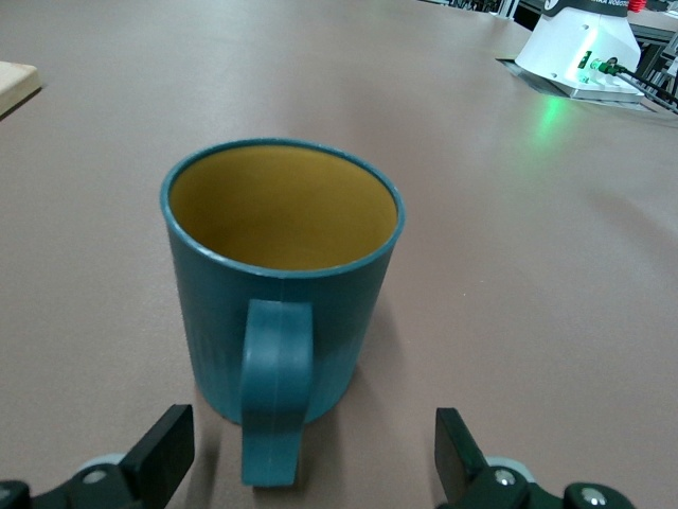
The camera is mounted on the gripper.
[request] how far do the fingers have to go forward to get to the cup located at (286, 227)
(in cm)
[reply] 2.3 cm.
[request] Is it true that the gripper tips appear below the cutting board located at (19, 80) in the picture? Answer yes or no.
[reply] Yes.
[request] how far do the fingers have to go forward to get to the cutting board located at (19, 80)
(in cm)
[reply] 20.3 cm.
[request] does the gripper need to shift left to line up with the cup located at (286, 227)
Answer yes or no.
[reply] Yes.
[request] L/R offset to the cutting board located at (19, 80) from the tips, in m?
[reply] 0.267 m left.
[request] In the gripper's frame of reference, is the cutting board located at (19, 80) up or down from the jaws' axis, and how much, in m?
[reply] 0.199 m up.
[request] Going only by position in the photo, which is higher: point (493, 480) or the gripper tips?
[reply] The gripper tips.
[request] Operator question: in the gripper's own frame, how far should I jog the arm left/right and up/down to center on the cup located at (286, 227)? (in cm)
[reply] 1.4 cm left, 7.4 cm up.
